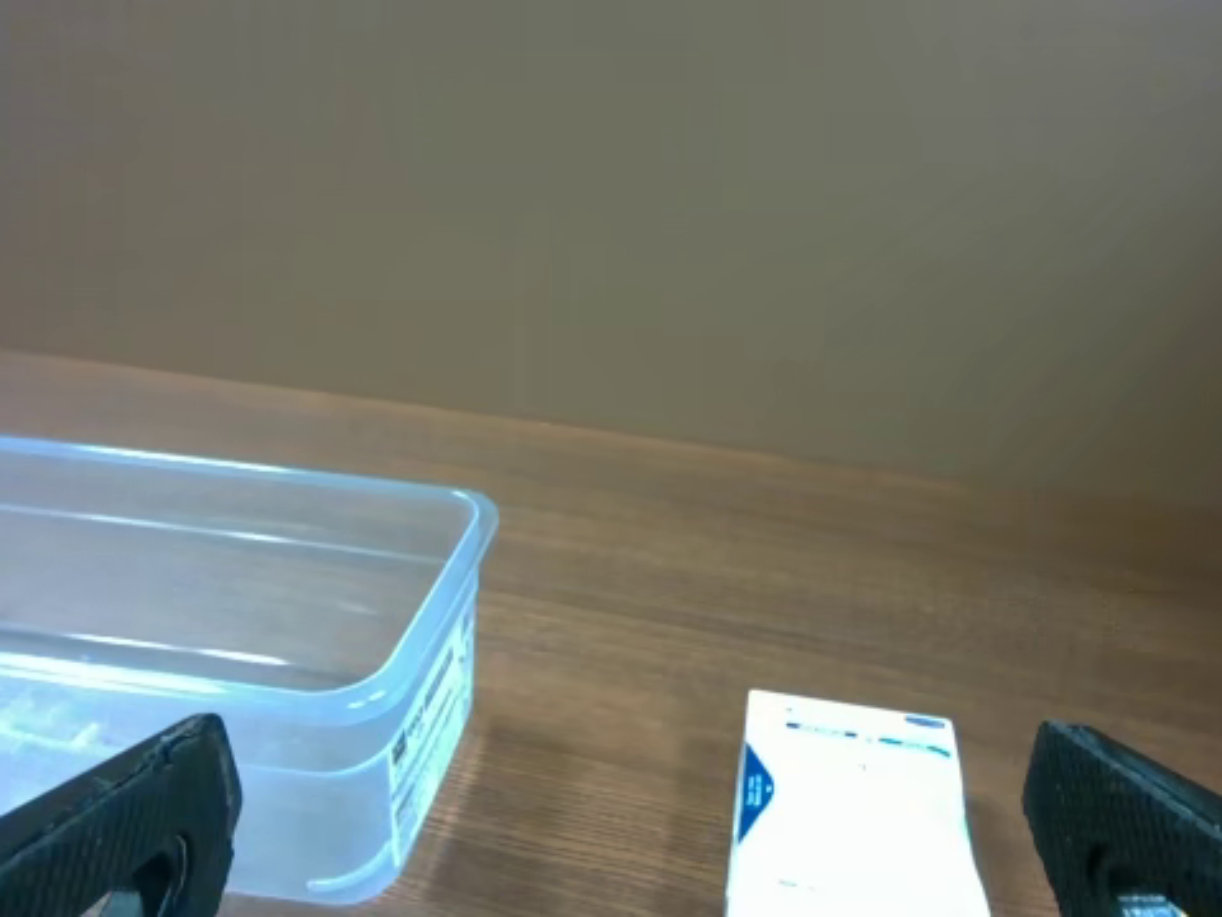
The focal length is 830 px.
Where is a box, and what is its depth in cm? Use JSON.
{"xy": [851, 844], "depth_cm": 26.3}
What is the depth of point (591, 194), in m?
0.568
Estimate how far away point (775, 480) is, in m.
0.587
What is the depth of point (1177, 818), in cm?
7.1
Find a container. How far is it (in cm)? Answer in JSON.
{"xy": [105, 589], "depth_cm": 37.3}
